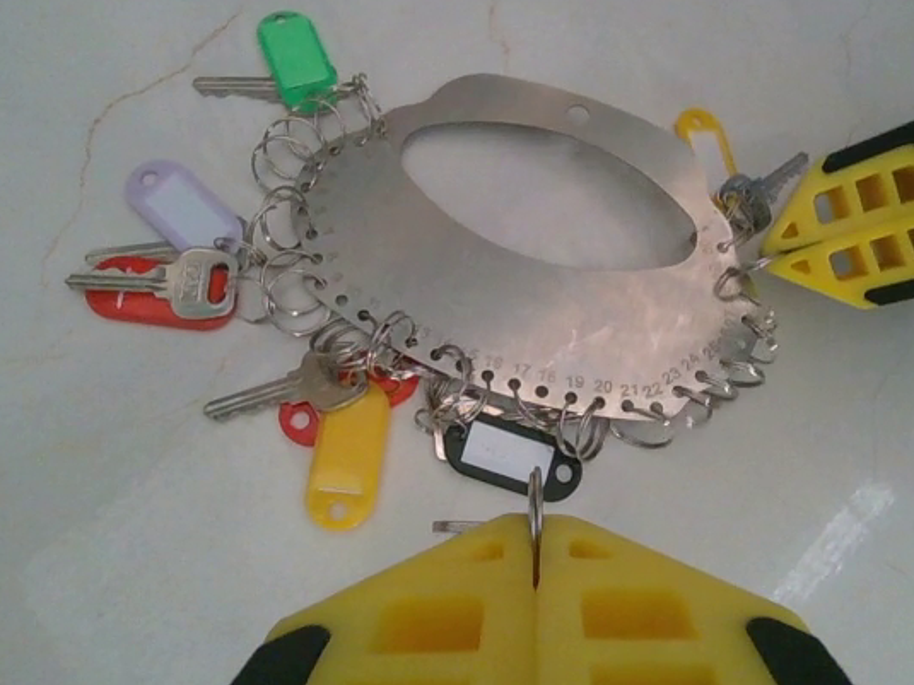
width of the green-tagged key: 2.1 cm
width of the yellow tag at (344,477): 2.1 cm
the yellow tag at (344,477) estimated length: 4.0 cm
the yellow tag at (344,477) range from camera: 20.9 cm
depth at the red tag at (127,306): 21.6 cm
